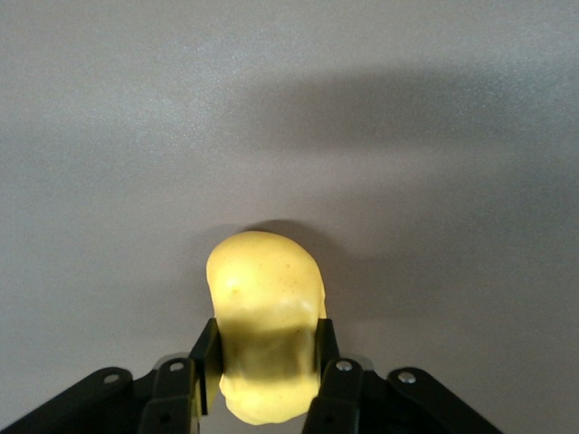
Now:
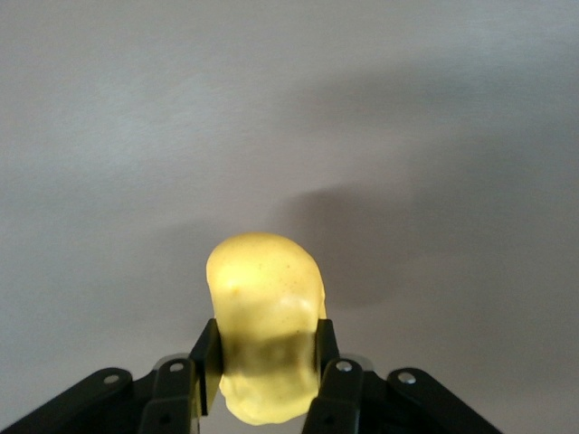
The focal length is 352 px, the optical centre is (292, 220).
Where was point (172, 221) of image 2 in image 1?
[343, 227]
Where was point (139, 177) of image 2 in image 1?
[311, 154]
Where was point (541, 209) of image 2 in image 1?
out of view
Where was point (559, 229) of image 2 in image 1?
out of view
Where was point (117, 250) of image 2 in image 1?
hidden
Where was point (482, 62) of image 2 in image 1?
out of view
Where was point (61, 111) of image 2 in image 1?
[213, 35]
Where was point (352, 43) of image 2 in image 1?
out of view
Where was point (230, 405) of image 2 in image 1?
moved
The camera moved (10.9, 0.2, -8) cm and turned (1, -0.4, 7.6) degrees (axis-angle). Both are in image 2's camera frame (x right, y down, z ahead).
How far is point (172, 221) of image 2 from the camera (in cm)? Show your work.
In image 1: (343, 227)
Lens distortion: small
Corrected for the turn = (343, 227) rotated by (-1, 0.4, -7.6) degrees = (346, 226)
Disparity in x = 346 - 172 = 174 px
Pixels from centre = 346 - 292 = 54 px
Depth = (focal length × move right - pixels from centre × move ahead) / disparity = (352 × 10.9 - 54 × (-8)) / 174 = (3836.8 - (-432)) / 174 = 4268.8 / 174 = 24.5 cm
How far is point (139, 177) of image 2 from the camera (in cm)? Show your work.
In image 1: (311, 154)
Lens distortion: small
Corrected for the turn = (311, 154) rotated by (-1, 0.4, -7.6) degrees = (305, 158)
Disparity in x = 305 - 139 = 166 px
Pixels from centre = 305 - 292 = 13 px
Depth = (focal length × move right - pixels from centre × move ahead) / disparity = (352 × 10.9 - 13 × (-8)) / 166 = (3836.8 - (-104)) / 166 = 3940.8 / 166 = 23.7 cm
